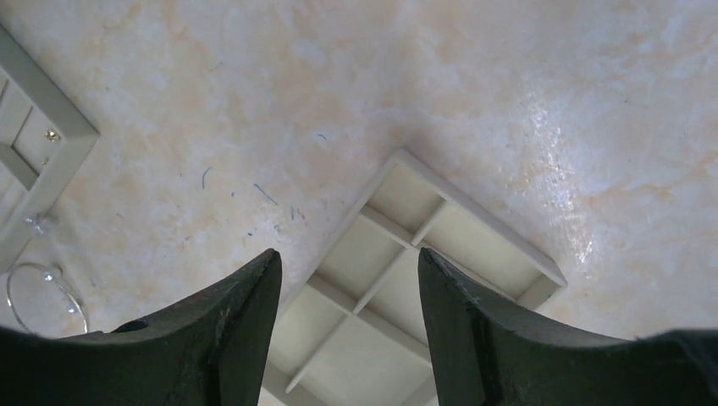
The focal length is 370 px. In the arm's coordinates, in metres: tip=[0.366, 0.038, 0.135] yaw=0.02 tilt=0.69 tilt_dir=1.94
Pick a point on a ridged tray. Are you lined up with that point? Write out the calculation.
Ridged tray: at (59, 101)
Where the gripper would land, going straight down: (397, 198)
Error right in the picture ≈ -0.282 m
Error up in the picture ≈ 0.069 m
Picture right, in the arm's axes = (cos(yaw), sin(yaw)) = (cos(0.02), sin(0.02)) = (1.000, 0.020)
Picture up, in the arm's axes = (-sin(yaw), cos(yaw)) = (-0.020, 1.000)
Move = error right × picture right + error up × picture up = -0.282 × (1.000, 0.020) + 0.069 × (-0.020, 1.000) = (-0.283, 0.063) m
Target = tip + move = (0.366, 0.038) + (-0.283, 0.063) = (0.083, 0.101) m
Distance to move = √((-0.283)² + 0.063²) = 0.290 m
Lined up (within 0.02 m)? 0.290 ≥ 0.02, so no
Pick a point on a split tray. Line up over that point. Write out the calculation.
Split tray: at (474, 211)
Where the gripper would land, going straight down: (397, 198)
Error right in the picture ≈ 0.052 m
Error up in the picture ≈ -0.003 m
Picture right, in the arm's axes = (cos(yaw), sin(yaw)) = (cos(0.02), sin(0.02)) = (1.000, 0.020)
Picture up, in the arm's axes = (-sin(yaw), cos(yaw)) = (-0.020, 1.000)
Move = error right × picture right + error up × picture up = 0.052 × (1.000, 0.020) + (-0.003) × (-0.020, 1.000) = (0.052, -0.002) m
Target = tip + move = (0.366, 0.038) + (0.052, -0.002) = (0.418, 0.036) m
Distance to move = √(0.052² + (-0.002)²) = 0.052 m
Already lined up (within 0.02 m)? 0.052 ≥ 0.02, so no
